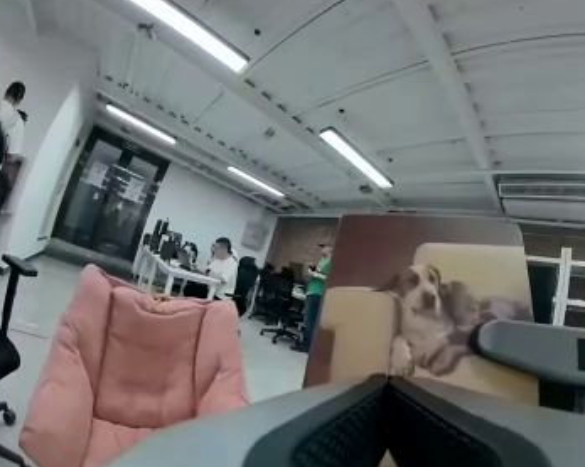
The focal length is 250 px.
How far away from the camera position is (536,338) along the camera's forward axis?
0.090 m

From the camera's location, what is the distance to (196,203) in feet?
18.396

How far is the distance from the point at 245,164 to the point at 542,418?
206.59 inches

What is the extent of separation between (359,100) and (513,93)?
1498 millimetres

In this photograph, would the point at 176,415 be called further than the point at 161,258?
No

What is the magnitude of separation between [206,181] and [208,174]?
29.9 centimetres

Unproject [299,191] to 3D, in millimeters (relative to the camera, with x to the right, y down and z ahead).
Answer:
(126, -898, 5549)

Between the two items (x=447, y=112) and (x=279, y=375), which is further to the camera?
(x=279, y=375)

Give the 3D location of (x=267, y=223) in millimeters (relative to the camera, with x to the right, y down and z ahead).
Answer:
(-555, -222, 5817)

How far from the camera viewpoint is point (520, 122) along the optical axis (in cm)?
163.4

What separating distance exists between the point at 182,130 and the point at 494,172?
4.768 m

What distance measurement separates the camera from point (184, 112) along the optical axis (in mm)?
4044

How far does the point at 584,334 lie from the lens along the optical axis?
2.87 inches

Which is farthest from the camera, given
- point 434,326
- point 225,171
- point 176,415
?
point 225,171

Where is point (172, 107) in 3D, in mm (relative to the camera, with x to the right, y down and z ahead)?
(-1971, -1951, 3972)

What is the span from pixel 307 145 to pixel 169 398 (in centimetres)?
318.9

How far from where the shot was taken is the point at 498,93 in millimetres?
1532

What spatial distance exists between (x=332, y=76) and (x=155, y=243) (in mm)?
3650

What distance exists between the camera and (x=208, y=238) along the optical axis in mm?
5668

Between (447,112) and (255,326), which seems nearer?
(447,112)

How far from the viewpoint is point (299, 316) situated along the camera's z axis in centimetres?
425.8

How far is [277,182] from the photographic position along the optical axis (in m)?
5.384

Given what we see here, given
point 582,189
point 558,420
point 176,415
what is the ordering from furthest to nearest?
1. point 582,189
2. point 176,415
3. point 558,420
